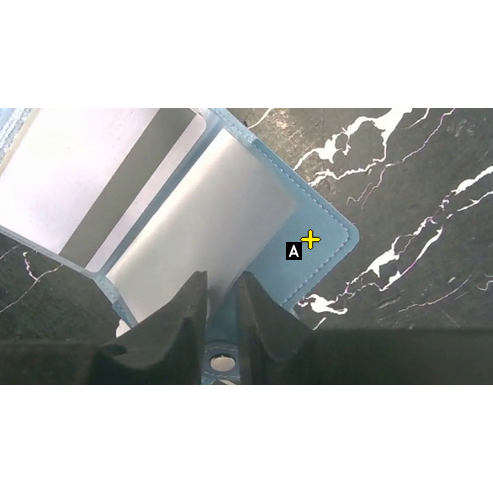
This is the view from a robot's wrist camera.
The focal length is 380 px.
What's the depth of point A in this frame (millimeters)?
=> 137
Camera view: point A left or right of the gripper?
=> right
